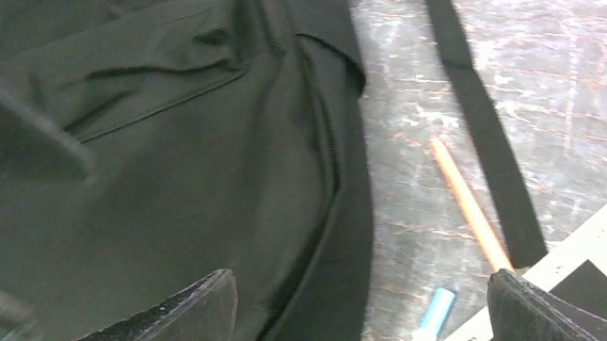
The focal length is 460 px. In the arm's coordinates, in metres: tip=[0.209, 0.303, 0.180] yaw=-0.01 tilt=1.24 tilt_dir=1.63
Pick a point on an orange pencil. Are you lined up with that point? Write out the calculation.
Orange pencil: at (483, 232)
Spot straight below the gripper: (414, 334)
Error right in the image ≈ 0.049 m
Error up in the image ≈ 0.066 m
Image right, in the arm's axes = (cos(yaw), sin(yaw)) = (cos(-0.01), sin(-0.01)) = (1.000, -0.010)
Image up, in the arm's axes = (-sin(yaw), cos(yaw)) = (0.010, 1.000)
Move = error right × image right + error up × image up = 0.049 × (1.000, -0.010) + 0.066 × (0.010, 1.000) = (0.050, 0.066) m
Goal = tip + move = (0.209, 0.303) + (0.050, 0.066) = (0.259, 0.369) m
Distance to move = √(0.050² + 0.066²) = 0.083 m
Lined up (within 0.02 m)? 0.083 ≥ 0.02, so no
